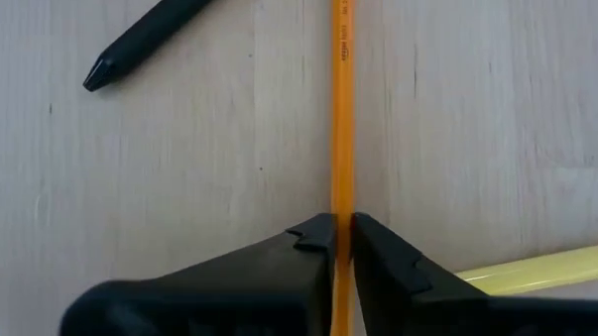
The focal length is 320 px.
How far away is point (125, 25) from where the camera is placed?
100mm

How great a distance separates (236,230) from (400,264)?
0.046m

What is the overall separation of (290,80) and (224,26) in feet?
0.089

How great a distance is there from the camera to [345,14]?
0.100 metres

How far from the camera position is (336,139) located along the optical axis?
0.096 m

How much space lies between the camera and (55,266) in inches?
3.69

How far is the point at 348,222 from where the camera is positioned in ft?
0.310

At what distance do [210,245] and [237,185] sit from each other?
19 mm

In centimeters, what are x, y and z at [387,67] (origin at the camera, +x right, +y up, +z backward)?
(2.7, 3.1, -10.0)

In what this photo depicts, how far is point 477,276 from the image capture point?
0.094 metres

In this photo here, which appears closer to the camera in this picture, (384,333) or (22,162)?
(384,333)

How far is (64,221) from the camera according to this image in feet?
0.311

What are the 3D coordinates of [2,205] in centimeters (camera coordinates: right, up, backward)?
(-8.8, -1.1, -9.5)

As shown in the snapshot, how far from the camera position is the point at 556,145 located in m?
0.099

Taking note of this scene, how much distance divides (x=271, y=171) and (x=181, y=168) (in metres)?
0.027

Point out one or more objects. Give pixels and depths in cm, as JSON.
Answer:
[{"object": "black pen", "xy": [146, 37], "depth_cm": 9.7}, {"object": "yellow pencil", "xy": [542, 270], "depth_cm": 9.2}, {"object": "orange pencil", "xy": [341, 111], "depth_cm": 9.7}]
